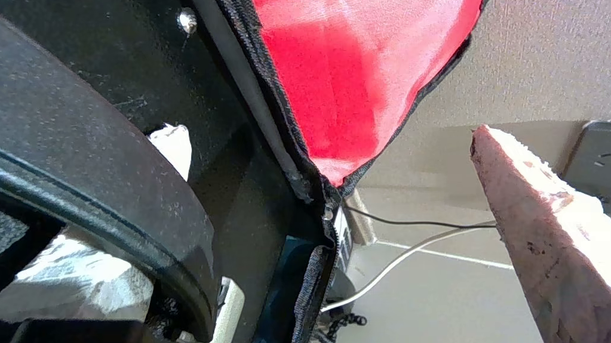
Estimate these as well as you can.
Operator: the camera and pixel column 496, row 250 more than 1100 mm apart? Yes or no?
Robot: no
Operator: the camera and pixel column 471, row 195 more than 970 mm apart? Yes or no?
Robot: no
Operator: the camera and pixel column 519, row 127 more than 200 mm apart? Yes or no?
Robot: yes
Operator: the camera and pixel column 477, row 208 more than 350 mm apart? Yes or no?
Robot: yes
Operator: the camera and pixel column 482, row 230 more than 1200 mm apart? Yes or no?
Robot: no
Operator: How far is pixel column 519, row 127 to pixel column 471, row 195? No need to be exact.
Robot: 15 cm
